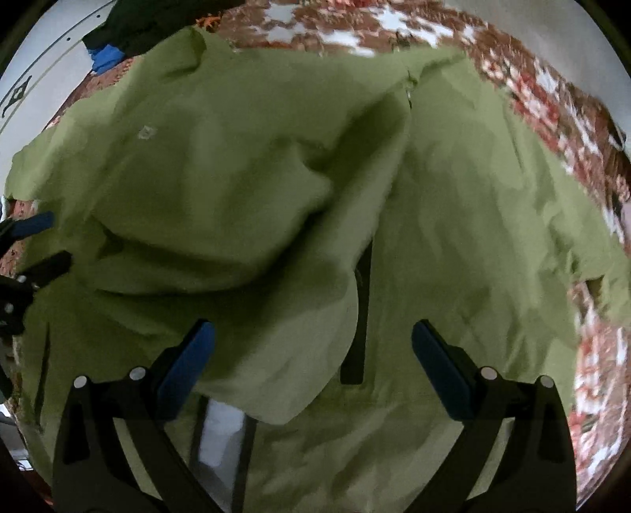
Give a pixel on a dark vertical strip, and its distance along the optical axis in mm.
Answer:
(361, 316), 156 mm

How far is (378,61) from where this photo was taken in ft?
0.630

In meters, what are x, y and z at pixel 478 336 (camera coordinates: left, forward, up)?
(-0.129, 0.152, -0.063)

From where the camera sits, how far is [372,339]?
0.496 feet

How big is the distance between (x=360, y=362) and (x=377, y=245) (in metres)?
0.083

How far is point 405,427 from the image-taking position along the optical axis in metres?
0.131

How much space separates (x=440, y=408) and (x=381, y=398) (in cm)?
5.0

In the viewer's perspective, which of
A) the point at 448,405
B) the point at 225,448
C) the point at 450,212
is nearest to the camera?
the point at 448,405

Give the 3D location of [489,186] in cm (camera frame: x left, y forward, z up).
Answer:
(-18.4, 19.9, 7.3)

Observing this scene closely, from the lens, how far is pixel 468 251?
17.5 centimetres

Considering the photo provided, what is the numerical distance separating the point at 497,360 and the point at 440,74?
1.031 ft

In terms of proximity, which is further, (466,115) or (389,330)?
(466,115)

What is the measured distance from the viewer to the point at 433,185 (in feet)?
0.631

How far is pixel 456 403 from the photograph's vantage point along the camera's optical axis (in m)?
0.063

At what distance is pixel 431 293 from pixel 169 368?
0.167 meters

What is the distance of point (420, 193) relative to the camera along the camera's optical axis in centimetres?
18.9

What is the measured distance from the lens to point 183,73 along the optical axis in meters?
0.239

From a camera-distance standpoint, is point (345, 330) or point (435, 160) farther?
point (435, 160)
